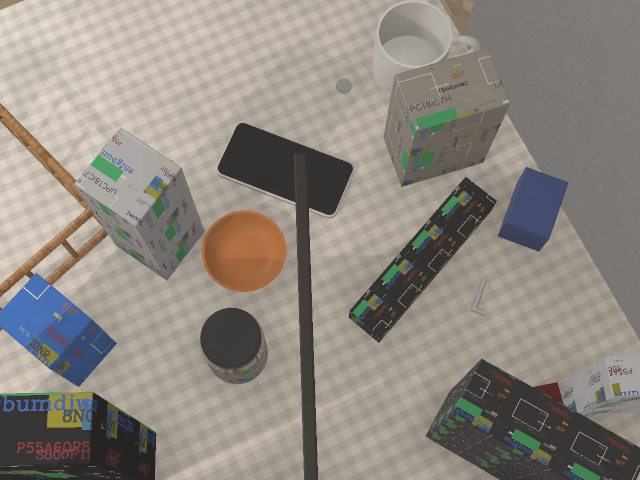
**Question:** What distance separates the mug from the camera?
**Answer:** around 116.4 cm

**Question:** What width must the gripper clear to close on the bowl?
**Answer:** around 9.2 cm

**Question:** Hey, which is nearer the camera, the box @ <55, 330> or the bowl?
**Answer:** the box

